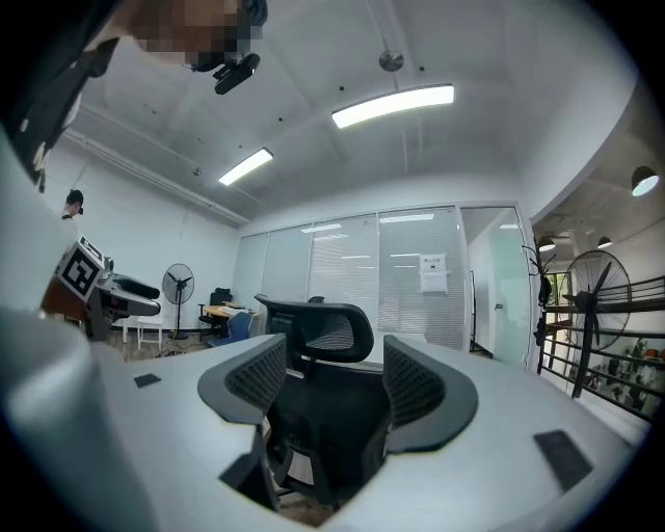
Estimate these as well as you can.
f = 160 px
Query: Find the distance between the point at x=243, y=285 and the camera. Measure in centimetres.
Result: 304.4 centimetres
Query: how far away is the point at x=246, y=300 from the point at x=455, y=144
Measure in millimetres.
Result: 4621 millimetres
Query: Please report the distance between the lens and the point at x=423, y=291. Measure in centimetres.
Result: 171.8 centimetres
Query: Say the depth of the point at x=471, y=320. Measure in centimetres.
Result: 142.4 centimetres
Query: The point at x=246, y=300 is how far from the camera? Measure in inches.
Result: 114.2 inches
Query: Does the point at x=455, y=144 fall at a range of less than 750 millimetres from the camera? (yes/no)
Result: no
